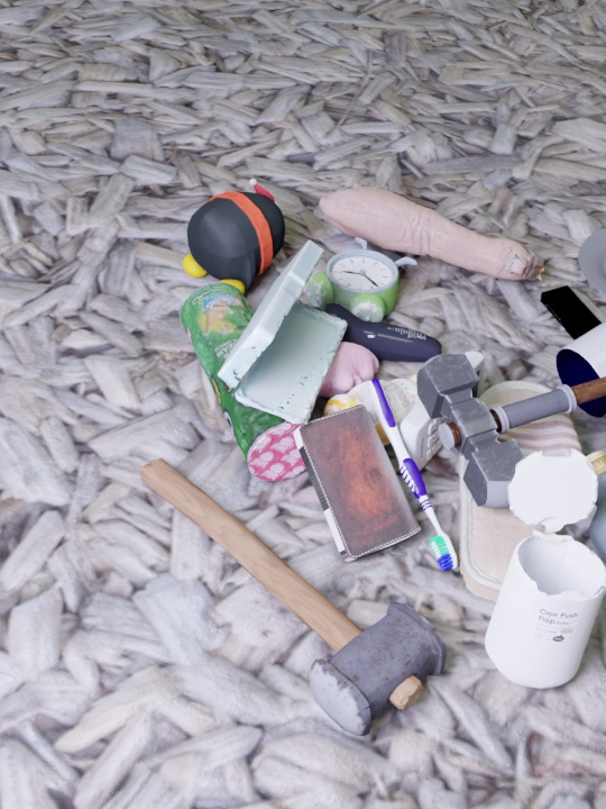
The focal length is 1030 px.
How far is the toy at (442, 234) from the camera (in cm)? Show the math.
Opposite edges: (324, 196), (538, 278)
Actual size across the view ≈ 26.5 cm
Apparent size = √((538 - 324)² + (278 - 196)²) = 229 px
Depth = focal length × actual size / apparent size = 1030 × 26.5 / 229 = 119.2 cm
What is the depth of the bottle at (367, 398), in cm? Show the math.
Opposite edges: (326, 403), (417, 403)
Actual size across the view ≈ 8.6 cm
Apparent size = 417 - 326 = 91 px
Depth = focal length × actual size / apparent size = 1030 × 8.6 / 91 = 97.3 cm
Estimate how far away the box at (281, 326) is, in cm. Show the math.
Opposite edges: (323, 250), (232, 395)
Actual size across the view ≈ 15.5 cm
Apparent size = √((323 - 232)² + (395 - 250)²) = 171 px
Depth = focal length × actual size / apparent size = 1030 × 15.5 / 171 = 93.4 cm
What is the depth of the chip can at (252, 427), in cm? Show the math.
Opposite edges: (204, 285), (283, 480)
Actual size across the view ≈ 20.1 cm
Apparent size = √((283 - 204)² + (480 - 285)²) = 210 px
Depth = focal length × actual size / apparent size = 1030 × 20.1 / 210 = 98.6 cm
